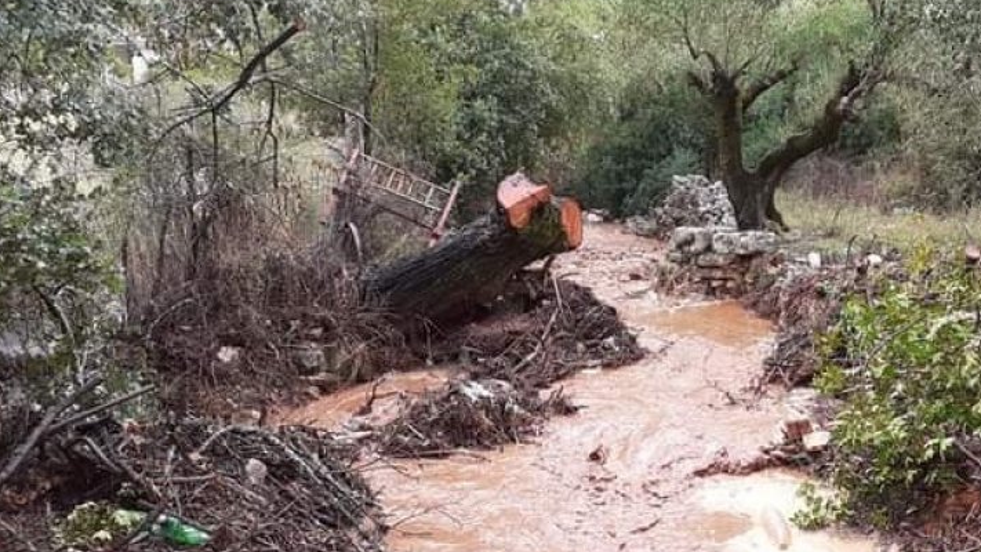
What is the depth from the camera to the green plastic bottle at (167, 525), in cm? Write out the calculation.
Edges: (112, 513), (210, 538)
Physical size across the line of sight ≈ 38.5 cm
Size in pixels = sqrt((210 - 112)^2 + (538 - 513)^2) = 101 px
Focal length ≈ 880 px
Distance = focal length * physical size / size in pixels = 880 * 38.5 / 101 = 335.4 cm
